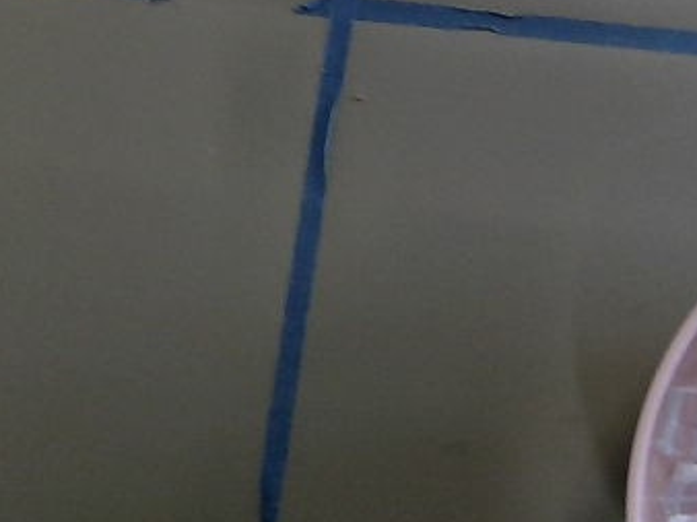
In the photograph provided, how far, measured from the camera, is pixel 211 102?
39.9cm

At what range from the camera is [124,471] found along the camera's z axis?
0.403m

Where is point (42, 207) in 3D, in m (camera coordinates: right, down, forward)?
(-0.124, -0.023, 0.410)

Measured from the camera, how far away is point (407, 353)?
1.259 ft

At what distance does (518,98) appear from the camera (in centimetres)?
37.7

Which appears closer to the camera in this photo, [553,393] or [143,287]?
[553,393]

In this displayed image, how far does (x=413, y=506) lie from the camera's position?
1.255 ft

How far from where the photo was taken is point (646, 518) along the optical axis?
0.306 m

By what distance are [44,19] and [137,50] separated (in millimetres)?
42

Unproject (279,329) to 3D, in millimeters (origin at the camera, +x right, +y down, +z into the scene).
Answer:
(-27, 27, 393)

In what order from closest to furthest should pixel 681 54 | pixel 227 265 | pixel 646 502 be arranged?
pixel 646 502
pixel 681 54
pixel 227 265

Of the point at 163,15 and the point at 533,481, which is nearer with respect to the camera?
the point at 533,481

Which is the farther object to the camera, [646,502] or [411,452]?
[411,452]

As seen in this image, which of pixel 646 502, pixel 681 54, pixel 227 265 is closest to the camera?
pixel 646 502

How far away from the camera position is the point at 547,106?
14.78 inches

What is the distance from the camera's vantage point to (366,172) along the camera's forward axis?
0.388 meters

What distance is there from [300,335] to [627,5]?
0.618 ft

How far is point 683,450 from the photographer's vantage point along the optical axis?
12.67 inches

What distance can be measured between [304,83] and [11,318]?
0.152m

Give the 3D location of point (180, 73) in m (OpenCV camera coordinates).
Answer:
(-0.069, -0.078, 0.401)

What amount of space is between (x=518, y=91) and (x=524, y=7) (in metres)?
0.035

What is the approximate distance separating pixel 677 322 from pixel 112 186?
0.770ft

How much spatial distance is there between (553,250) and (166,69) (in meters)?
0.176
